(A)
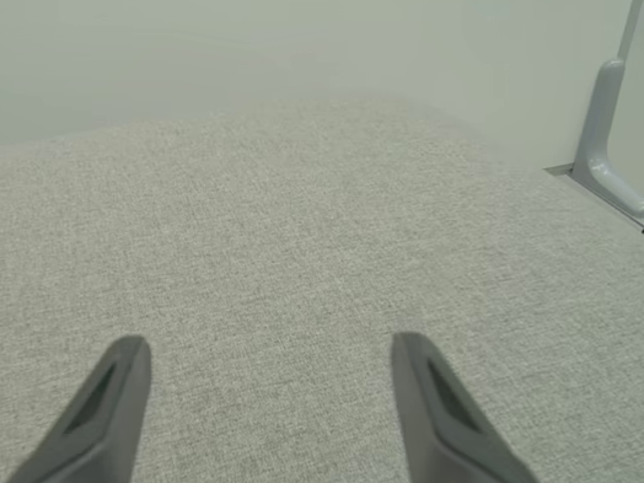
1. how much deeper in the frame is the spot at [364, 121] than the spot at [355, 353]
about 214 mm
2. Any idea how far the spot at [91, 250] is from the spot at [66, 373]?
about 86 mm
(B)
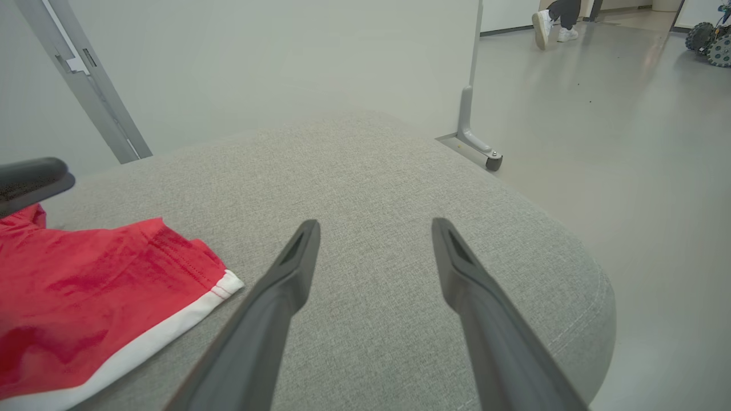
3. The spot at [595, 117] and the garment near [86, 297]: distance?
about 1722 mm
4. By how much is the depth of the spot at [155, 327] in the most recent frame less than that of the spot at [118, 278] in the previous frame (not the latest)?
94 mm
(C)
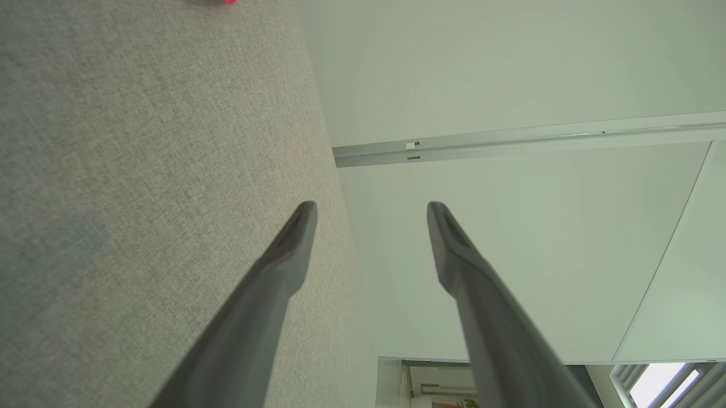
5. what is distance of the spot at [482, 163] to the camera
about 743 mm
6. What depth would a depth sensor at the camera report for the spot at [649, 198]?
about 709 mm
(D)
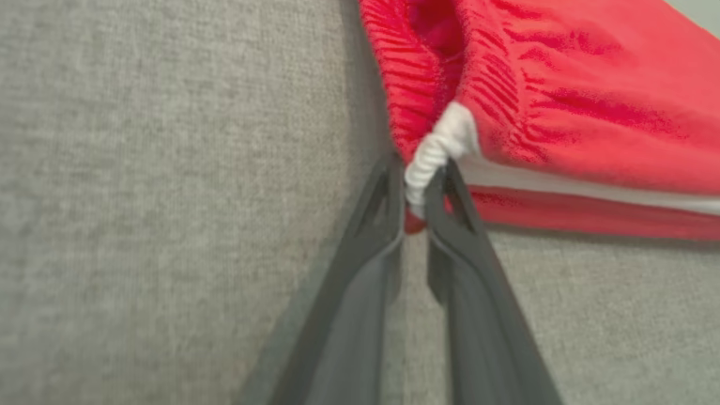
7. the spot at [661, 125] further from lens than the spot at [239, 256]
yes
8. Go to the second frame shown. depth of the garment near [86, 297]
about 200 mm
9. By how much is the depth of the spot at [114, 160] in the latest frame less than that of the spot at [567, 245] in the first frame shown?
229 mm
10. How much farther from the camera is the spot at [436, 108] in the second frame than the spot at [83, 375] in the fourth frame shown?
881 mm
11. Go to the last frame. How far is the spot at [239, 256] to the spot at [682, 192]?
about 148 mm
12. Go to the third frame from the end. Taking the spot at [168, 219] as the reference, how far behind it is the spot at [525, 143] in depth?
about 860 mm
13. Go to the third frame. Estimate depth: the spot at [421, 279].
about 988 mm
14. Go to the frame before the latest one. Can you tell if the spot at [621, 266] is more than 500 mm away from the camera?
yes
